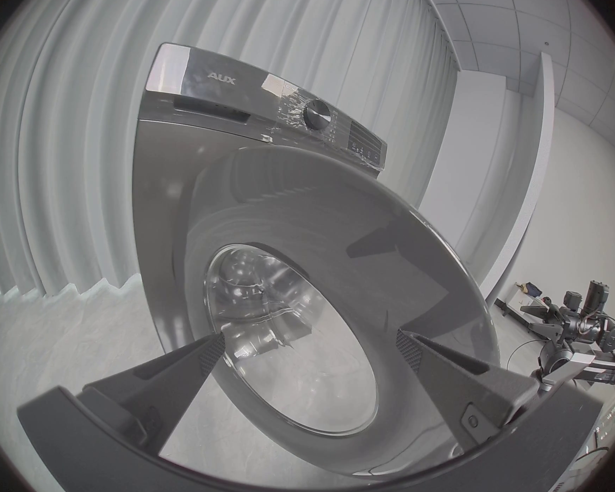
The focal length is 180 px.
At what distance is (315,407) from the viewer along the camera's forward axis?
51.7 cm

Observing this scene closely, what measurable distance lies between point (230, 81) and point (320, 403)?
2.933ft

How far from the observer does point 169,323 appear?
34.9 cm

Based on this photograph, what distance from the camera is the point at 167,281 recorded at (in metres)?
0.307

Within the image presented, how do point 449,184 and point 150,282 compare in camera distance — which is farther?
point 449,184

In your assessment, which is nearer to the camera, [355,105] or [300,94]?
[300,94]

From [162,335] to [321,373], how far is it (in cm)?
58.8

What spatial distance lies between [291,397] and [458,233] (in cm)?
262.4

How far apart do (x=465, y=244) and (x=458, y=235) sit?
0.162 meters

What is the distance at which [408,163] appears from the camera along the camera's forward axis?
1.613 meters

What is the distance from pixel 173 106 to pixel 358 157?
1.324 feet

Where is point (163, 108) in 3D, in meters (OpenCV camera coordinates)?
(-0.204, -0.195, 0.176)

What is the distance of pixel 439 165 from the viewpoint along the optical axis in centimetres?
195.2

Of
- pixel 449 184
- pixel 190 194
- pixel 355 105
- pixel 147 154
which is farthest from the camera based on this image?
pixel 449 184

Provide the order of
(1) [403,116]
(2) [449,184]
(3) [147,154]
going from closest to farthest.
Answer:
(3) [147,154] < (1) [403,116] < (2) [449,184]

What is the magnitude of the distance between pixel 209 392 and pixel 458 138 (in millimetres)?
3167

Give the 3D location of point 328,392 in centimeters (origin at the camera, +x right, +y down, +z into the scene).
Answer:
(8.0, 55.7, 58.0)

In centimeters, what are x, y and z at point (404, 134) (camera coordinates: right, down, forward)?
(86.0, -98.6, 135.2)

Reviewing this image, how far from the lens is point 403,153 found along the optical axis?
1.472 m

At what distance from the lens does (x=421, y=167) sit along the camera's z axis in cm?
179.7

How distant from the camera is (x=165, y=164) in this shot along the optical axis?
0.724 feet

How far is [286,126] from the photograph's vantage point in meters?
0.294

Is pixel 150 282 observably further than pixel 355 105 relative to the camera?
No
